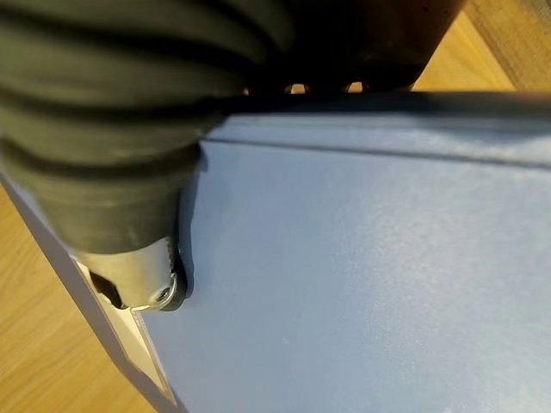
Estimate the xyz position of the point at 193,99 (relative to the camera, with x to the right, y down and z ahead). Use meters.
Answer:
(-0.017, -0.028, 0.065)

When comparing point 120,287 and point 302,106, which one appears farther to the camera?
point 120,287

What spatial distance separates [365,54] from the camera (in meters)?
0.068

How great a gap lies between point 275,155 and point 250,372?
0.094 m

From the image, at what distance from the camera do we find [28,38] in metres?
0.049

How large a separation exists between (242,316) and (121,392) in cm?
41.1

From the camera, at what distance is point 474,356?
0.190 ft

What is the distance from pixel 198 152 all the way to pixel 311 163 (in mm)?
33

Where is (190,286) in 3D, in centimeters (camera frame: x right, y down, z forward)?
(-2.9, 2.7, 10.8)

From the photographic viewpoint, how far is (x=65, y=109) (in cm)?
6.1

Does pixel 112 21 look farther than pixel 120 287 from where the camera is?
No

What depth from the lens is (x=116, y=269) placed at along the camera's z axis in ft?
0.275

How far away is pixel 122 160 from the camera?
0.068m

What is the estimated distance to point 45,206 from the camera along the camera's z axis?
2.88 inches

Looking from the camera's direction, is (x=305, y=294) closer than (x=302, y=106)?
No

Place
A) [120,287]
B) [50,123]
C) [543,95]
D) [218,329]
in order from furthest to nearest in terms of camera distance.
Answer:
[218,329] → [120,287] → [50,123] → [543,95]

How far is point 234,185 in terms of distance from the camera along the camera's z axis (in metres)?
0.071

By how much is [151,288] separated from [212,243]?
29 millimetres

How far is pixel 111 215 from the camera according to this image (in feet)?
0.237

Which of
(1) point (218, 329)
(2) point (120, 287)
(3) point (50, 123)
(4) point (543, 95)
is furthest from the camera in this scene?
(1) point (218, 329)

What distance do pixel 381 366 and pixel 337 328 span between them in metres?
0.015

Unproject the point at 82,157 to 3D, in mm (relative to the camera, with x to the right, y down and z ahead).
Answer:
(-45, -15, 67)

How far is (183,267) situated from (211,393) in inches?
2.93
